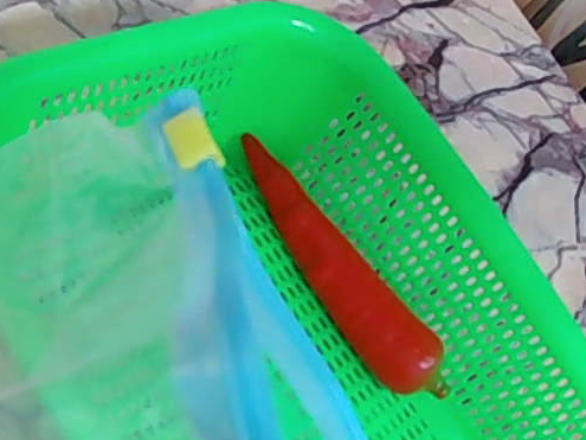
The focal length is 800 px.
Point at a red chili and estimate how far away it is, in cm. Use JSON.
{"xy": [393, 343], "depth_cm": 42.7}
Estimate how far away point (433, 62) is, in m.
0.654
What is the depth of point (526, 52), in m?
0.747
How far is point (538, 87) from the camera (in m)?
0.720
